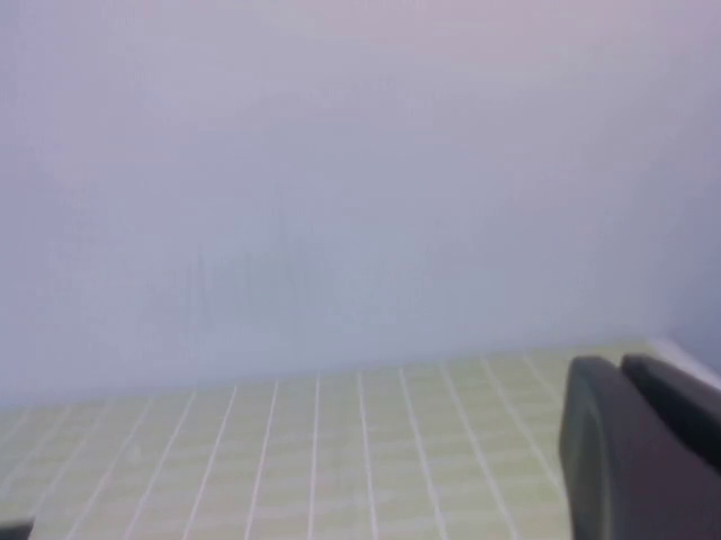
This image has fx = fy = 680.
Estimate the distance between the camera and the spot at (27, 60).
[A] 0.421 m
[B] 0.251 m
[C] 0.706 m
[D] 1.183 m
C
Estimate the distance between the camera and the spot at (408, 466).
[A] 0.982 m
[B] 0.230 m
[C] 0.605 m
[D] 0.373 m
C
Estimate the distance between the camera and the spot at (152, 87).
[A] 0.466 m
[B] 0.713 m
B
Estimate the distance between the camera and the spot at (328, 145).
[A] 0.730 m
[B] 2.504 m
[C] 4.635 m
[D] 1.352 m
A
